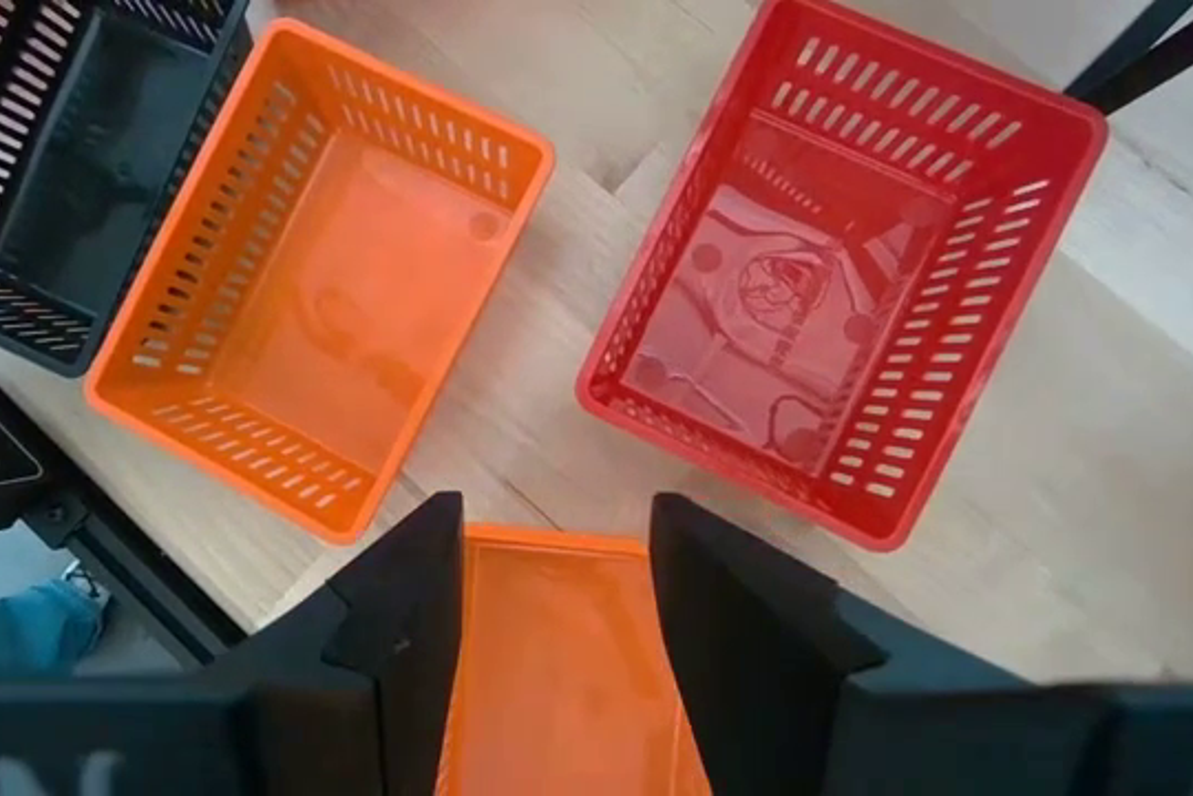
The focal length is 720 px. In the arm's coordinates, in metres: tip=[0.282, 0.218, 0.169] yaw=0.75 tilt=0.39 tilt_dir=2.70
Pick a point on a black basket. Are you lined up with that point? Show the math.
Black basket: at (62, 91)
Going straight down, the gripper lands at: (590, 449)
Gap right in the image: about -0.229 m
Gap up in the image: about 0.155 m
Image right, in the arm's axes = (cos(yaw), sin(yaw)) = (cos(0.75), sin(0.75)) = (0.732, 0.682)
Image up, in the arm's axes = (-sin(yaw), cos(yaw)) = (-0.682, 0.732)
Move = gap right * image right + gap up * image up = -0.229 * (0.732, 0.682) + 0.155 * (-0.682, 0.732) = (-0.273, -0.043) m
New position = tip + move = (0.282, 0.218) + (-0.273, -0.043) = (0.009, 0.175) m
Length of the move = sqrt((-0.273)^2 + (-0.043)^2) = 0.276 m
Lined up (within 0.02 m)? 0.276 >= 0.02, so no
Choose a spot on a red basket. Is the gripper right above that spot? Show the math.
Red basket: at (873, 197)
Going straight down, the gripper lands at: (590, 449)
Gap right in the image: about 0.110 m
Gap up in the image: about 0.099 m
Image right, in the arm's axes = (cos(yaw), sin(yaw)) = (cos(0.75), sin(0.75)) = (0.732, 0.682)
Image up, in the arm's axes = (-sin(yaw), cos(yaw)) = (-0.682, 0.732)
Move = gap right * image right + gap up * image up = 0.110 * (0.732, 0.682) + 0.099 * (-0.682, 0.732) = (0.013, 0.147) m
New position = tip + move = (0.282, 0.218) + (0.013, 0.147) = (0.295, 0.365) m
Length of the move = sqrt(0.013^2 + 0.147^2) = 0.148 m
Lined up (within 0.02 m)? 0.148 >= 0.02, so no
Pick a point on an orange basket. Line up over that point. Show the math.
Orange basket: at (352, 211)
Going straight down, the gripper lands at: (590, 449)
Gap right in the image: about -0.098 m
Gap up in the image: about 0.098 m
Image right, in the arm's axes = (cos(yaw), sin(yaw)) = (cos(0.75), sin(0.75)) = (0.732, 0.682)
Image up, in the arm's axes = (-sin(yaw), cos(yaw)) = (-0.682, 0.732)
Move = gap right * image right + gap up * image up = -0.098 * (0.732, 0.682) + 0.098 * (-0.682, 0.732) = (-0.139, 0.005) m
New position = tip + move = (0.282, 0.218) + (-0.139, 0.005) = (0.143, 0.223) m
Length of the move = sqrt((-0.139)^2 + 0.005^2) = 0.139 m
Lined up before the move (within 0.02 m)? 0.139 >= 0.02, so no
